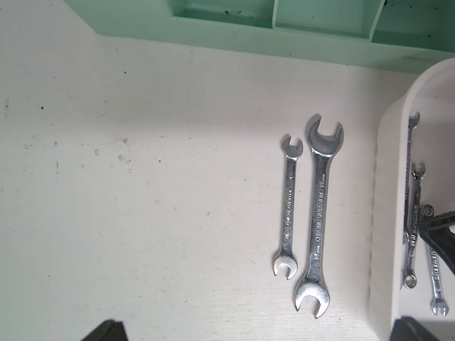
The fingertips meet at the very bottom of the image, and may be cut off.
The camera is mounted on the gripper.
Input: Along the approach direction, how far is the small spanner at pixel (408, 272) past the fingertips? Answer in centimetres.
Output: Roughly 13.4cm
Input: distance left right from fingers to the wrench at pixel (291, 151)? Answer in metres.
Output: Right by 0.028m
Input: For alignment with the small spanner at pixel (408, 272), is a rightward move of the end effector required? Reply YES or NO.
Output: YES
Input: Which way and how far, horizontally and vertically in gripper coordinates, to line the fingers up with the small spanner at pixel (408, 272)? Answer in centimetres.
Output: Right by 13.9cm / down by 11.1cm
